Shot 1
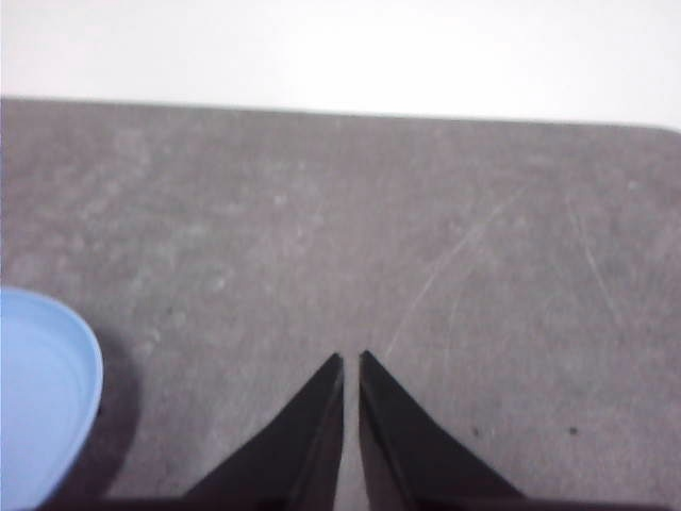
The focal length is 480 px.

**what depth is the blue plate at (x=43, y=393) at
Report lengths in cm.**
25.9 cm

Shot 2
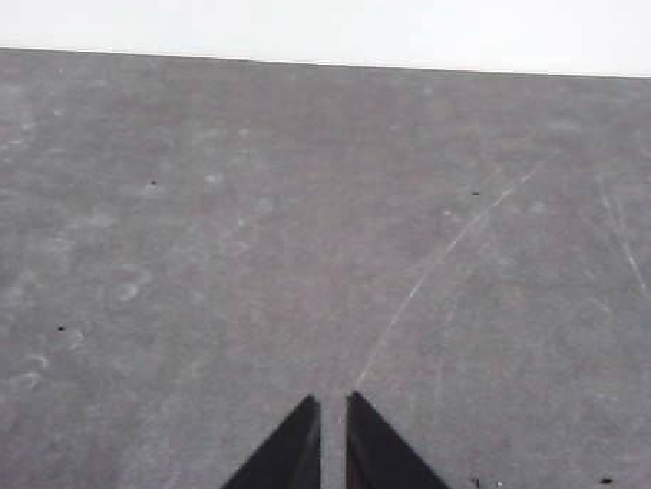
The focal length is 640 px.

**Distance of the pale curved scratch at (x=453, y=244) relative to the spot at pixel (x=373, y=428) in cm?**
31.6 cm

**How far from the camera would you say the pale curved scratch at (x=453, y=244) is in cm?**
41.1 cm

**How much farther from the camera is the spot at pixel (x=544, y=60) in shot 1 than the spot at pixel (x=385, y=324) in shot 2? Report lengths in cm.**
33.0 cm

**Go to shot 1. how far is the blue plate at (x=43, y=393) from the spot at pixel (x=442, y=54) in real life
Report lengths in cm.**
60.9 cm

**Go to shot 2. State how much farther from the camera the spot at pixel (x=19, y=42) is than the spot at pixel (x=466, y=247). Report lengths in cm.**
28.4 cm

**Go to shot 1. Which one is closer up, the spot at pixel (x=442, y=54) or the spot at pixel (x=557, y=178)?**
the spot at pixel (x=557, y=178)

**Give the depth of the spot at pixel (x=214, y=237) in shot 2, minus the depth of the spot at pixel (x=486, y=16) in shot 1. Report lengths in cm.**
-23.6 cm

